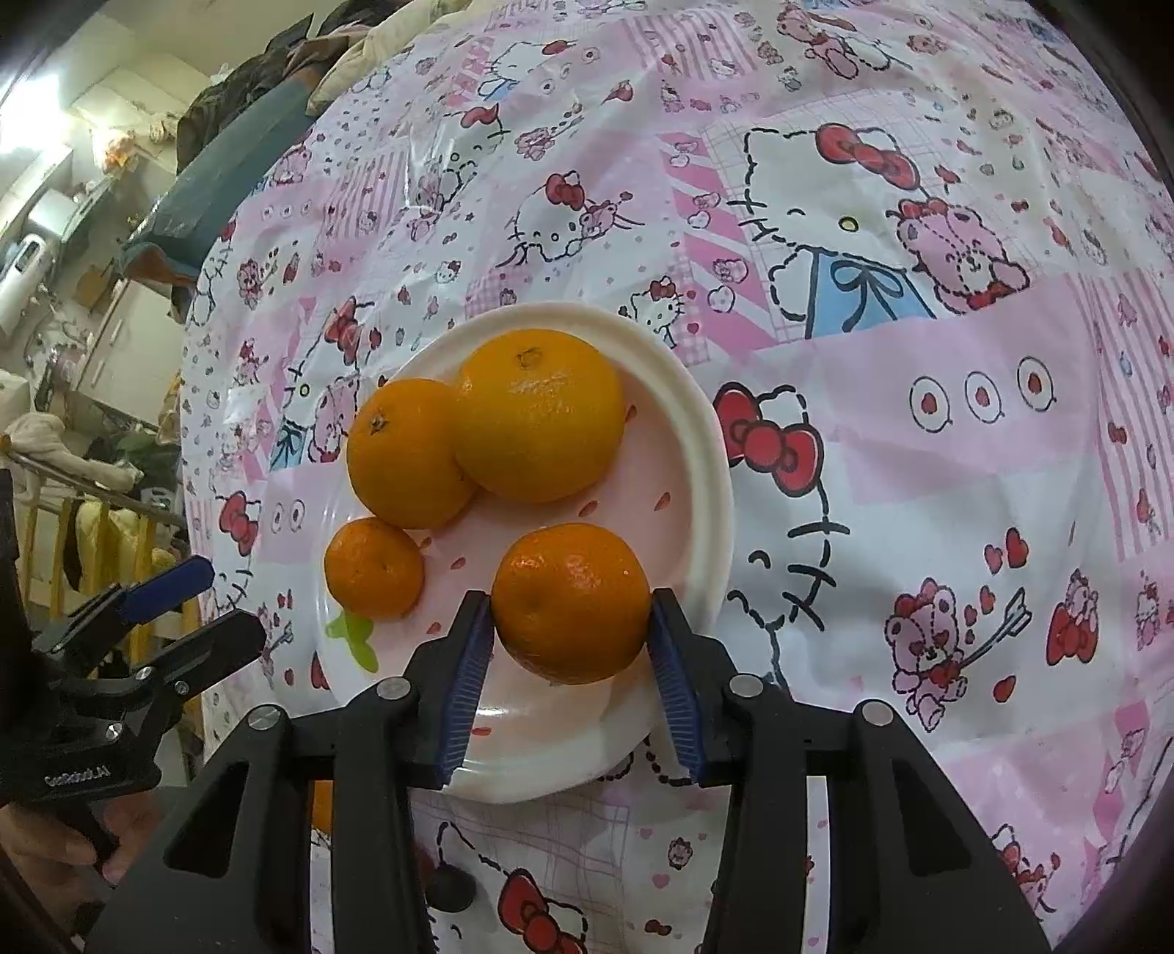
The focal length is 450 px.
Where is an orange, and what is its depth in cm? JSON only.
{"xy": [569, 601], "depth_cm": 10.2}
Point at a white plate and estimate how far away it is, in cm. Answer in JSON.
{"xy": [540, 737], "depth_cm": 13.7}
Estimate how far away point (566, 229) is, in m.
0.203
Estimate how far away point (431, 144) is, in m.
0.290
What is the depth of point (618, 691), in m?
0.128
